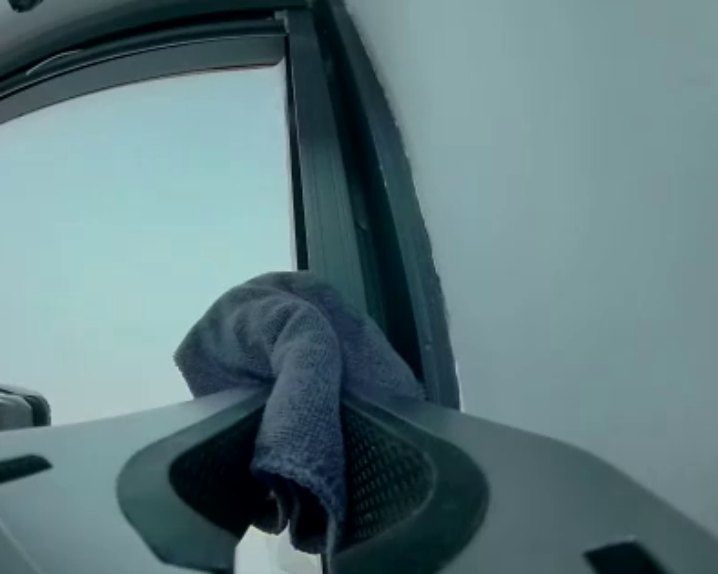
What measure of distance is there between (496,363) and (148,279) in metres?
0.341

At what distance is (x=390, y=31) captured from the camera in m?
0.144

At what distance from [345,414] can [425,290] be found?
0.072 metres

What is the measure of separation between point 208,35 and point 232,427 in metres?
0.402

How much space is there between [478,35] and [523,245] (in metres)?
0.080

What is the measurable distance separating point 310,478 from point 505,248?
0.334 feet

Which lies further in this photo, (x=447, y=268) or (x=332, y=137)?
(x=332, y=137)

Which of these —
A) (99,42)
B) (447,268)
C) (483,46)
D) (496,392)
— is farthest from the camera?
(99,42)

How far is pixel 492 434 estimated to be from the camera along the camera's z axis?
0.240ft

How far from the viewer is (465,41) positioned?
85mm

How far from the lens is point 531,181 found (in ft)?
0.252

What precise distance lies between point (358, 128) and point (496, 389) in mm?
175

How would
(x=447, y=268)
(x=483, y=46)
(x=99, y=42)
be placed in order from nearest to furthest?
(x=483, y=46) < (x=447, y=268) < (x=99, y=42)

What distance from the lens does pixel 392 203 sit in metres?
0.148

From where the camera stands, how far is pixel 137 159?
0.895 ft

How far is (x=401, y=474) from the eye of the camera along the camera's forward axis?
7.5 cm

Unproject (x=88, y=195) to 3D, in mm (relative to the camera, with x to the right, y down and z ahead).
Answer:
(-359, -115, 251)

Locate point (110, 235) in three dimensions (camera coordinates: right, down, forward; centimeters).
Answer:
(-30.8, -5.7, 25.7)

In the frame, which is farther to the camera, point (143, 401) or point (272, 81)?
point (272, 81)

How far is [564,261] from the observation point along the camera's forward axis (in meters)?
0.070

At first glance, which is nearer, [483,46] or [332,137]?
[483,46]

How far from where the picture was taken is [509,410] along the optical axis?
0.098 meters

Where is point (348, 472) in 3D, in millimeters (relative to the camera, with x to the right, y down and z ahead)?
(-2, 71, 97)
